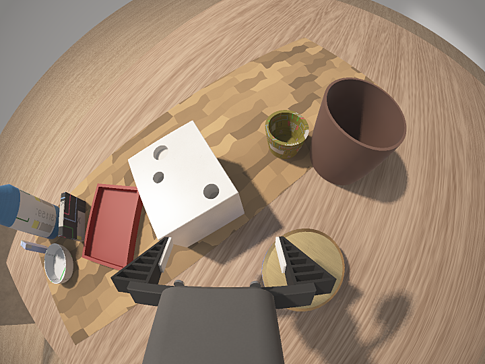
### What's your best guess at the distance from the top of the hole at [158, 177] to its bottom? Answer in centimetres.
1.1

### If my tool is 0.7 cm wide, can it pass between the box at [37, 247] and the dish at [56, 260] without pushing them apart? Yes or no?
Yes

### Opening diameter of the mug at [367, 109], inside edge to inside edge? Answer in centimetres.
8.6

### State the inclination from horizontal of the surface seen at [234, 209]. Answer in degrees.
90

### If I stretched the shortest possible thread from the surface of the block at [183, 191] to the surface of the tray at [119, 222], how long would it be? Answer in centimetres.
1.9

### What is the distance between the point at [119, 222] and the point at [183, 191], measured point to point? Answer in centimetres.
14.1

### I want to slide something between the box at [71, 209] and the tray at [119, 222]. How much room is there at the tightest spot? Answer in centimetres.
1.2

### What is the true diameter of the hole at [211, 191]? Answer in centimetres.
1.4

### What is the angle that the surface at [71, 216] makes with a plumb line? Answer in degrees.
0

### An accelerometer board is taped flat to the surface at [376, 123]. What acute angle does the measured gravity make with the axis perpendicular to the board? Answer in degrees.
88

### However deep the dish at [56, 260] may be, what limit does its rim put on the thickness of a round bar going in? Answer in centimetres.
6.0

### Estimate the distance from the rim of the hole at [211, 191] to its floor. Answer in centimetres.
2.2

